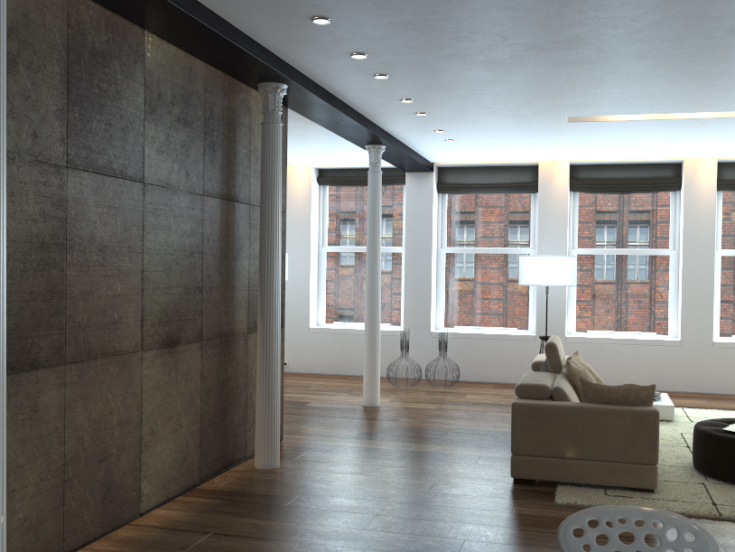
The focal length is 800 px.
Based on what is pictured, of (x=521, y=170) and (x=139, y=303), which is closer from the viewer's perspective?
(x=139, y=303)

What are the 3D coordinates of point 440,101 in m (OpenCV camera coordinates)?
(0.64, -1.53, 7.02)

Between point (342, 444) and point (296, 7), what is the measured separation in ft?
12.5

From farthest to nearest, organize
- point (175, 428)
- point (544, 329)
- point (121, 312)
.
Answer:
point (544, 329), point (175, 428), point (121, 312)

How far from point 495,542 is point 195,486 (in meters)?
2.16

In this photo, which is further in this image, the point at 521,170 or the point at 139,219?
the point at 521,170

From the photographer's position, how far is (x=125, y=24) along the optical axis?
182 inches

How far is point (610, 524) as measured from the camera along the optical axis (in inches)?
188

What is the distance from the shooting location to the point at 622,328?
1074cm

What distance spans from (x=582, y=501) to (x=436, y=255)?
21.3ft

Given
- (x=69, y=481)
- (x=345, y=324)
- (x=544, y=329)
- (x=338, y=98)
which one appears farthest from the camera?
(x=345, y=324)

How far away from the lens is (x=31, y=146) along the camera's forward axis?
386 cm

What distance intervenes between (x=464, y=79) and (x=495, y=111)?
126 centimetres

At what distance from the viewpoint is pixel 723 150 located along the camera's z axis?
9375 millimetres

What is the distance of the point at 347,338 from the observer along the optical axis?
1146 centimetres

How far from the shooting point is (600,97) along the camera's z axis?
264 inches

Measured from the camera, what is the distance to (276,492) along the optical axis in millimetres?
5394

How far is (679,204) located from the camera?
1054 centimetres

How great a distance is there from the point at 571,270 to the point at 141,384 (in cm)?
611

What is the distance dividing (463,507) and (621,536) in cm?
100

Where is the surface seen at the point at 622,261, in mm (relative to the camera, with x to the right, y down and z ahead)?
(3447, -195, 10740)

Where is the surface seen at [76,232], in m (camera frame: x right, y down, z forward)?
(-1.51, -0.22, 4.20)

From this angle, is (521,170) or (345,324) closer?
(521,170)
